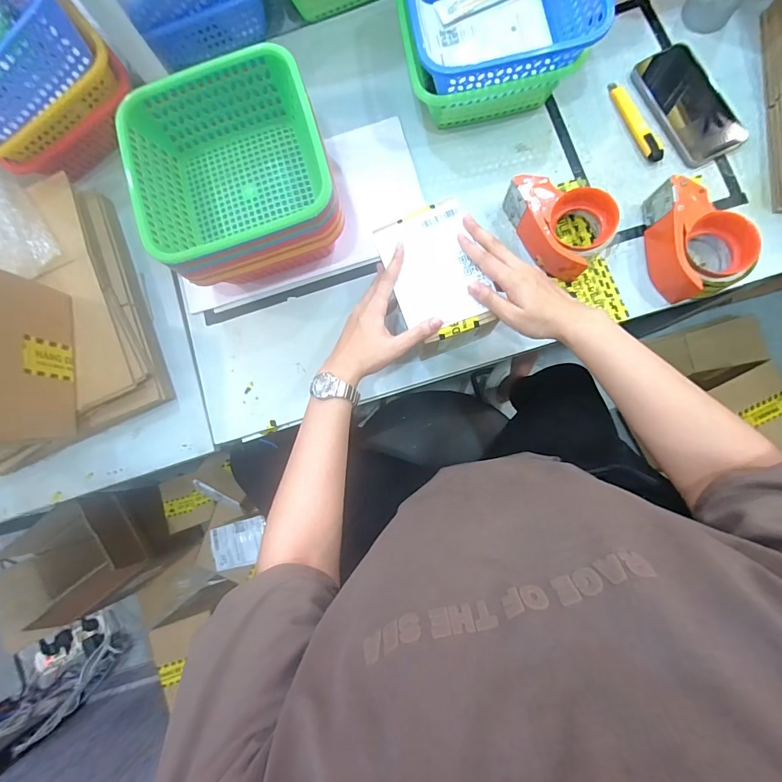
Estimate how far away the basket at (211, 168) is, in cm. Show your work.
Edges: (127, 188), (316, 122)
True span ≈ 24.8 cm
Span in pixels = sqrt((316 - 127)^2 + (188 - 122)^2) = 200 px
Focal length ≈ 380 px
Distance = focal length * true span / span in pixels = 380 * 24.8 / 200 = 47.1 cm
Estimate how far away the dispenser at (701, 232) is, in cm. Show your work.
Edges: (677, 174), (677, 304)
True span ≈ 16.4 cm
Span in pixels = 304 - 174 = 130 px
Distance = focal length * true span / span in pixels = 380 * 16.4 / 130 = 47.9 cm
